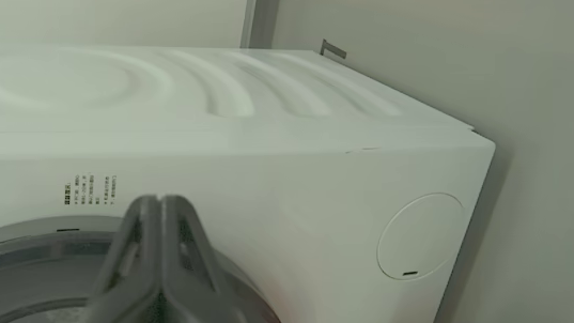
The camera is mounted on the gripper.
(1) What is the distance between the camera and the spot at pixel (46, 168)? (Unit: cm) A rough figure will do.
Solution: approx. 35 cm
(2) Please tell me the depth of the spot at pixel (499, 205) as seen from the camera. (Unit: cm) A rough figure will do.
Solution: approx. 55 cm
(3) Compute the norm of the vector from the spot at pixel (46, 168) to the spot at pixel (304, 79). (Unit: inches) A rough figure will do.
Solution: approx. 13 in
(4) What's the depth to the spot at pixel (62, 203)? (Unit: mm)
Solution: approx. 362 mm
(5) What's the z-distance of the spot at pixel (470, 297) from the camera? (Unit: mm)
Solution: approx. 594 mm
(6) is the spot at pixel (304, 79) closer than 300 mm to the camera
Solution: no
